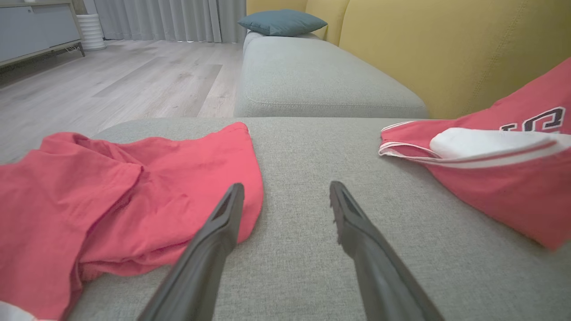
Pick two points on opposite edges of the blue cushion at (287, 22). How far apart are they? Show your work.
True size ~ 64.9 cm
Endpoints: (237, 22), (326, 22)
Size in pixels = 326 - 237 = 89 px
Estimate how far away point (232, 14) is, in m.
3.03
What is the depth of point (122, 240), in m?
0.15
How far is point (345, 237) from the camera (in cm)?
8.3
